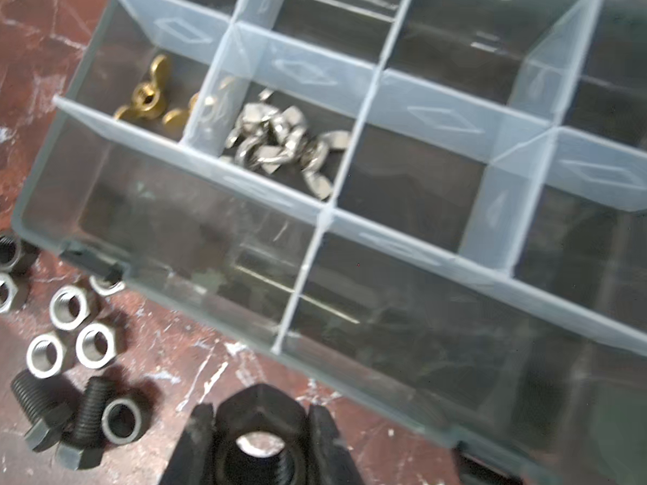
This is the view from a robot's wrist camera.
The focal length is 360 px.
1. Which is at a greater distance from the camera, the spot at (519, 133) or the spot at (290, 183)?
the spot at (290, 183)
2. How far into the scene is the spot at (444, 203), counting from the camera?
~0.220 meters
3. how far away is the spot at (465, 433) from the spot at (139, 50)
~0.251 meters
